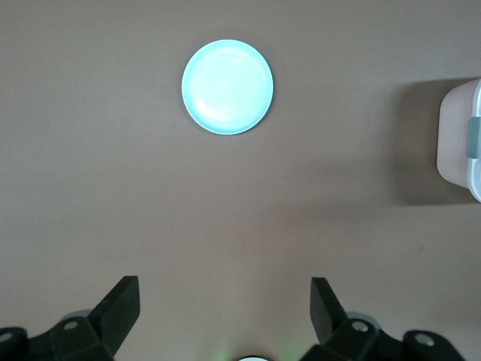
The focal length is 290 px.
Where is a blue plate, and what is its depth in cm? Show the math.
Pixel: (228, 84)
Edges: (227, 40), (227, 134)
Size in the image = 134 − 40 = 94 px
Real size ≈ 18.5 cm
Distance = focal length × real size ÷ size in the image = 290 × 18.5 ÷ 94 = 57.1 cm
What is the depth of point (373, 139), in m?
0.61
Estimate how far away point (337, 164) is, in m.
0.62
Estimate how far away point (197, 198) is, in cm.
64.6
